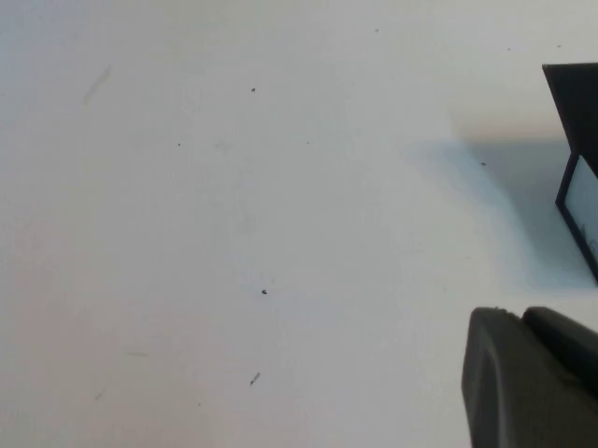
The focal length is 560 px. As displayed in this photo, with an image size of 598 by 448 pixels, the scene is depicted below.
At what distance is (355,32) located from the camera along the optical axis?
54.0 centimetres

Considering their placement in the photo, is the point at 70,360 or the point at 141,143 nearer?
the point at 70,360

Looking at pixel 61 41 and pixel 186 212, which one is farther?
pixel 61 41

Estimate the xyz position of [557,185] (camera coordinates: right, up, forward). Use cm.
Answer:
(16.4, 2.9, 35.6)

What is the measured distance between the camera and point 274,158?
16.16 inches

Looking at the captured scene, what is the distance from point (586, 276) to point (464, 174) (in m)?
0.10

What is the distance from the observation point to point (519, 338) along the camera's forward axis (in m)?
0.09

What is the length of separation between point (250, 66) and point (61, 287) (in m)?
0.27

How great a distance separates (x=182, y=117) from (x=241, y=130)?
0.06 m

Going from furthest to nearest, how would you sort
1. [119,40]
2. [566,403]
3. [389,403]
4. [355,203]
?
[119,40] > [355,203] > [389,403] > [566,403]

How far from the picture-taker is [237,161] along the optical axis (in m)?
0.41

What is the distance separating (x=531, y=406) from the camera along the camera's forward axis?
7.2 centimetres

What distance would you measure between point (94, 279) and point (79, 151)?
145 mm

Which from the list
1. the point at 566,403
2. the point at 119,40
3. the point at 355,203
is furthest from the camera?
the point at 119,40

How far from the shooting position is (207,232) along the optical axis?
359 mm

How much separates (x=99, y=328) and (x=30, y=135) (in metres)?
0.23

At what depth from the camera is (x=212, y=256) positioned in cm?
34.4

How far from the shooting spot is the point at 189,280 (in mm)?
331

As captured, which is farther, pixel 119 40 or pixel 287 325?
pixel 119 40

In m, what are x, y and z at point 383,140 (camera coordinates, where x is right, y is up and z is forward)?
(0.064, 0.067, 0.412)

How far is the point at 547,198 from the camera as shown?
0.35 meters

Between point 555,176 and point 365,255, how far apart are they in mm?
137

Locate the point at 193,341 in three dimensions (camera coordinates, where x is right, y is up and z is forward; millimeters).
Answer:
(-54, -58, 299)
